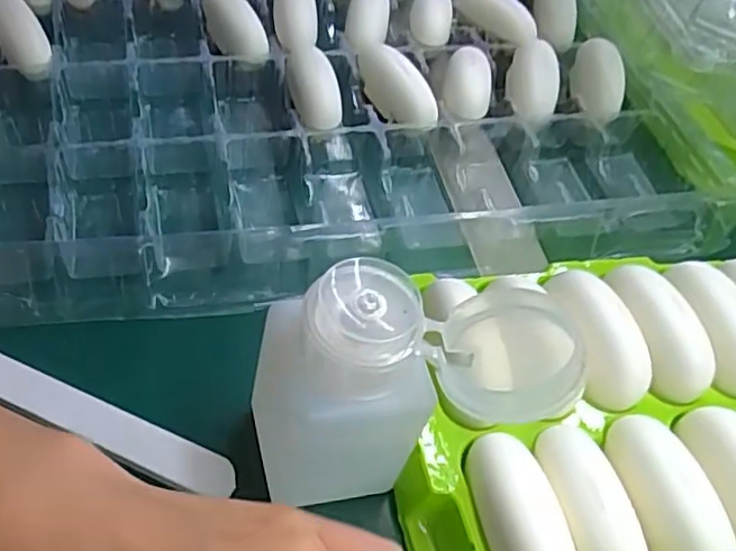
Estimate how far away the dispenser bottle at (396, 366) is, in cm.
25.0
